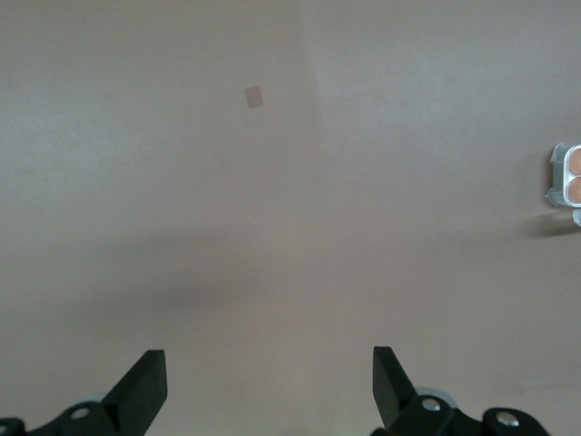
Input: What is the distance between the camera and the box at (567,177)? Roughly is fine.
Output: about 55 centimetres
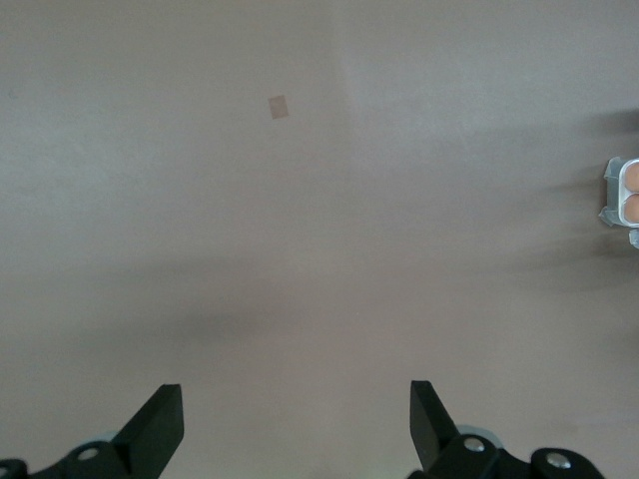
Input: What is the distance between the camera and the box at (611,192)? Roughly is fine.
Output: about 57 centimetres
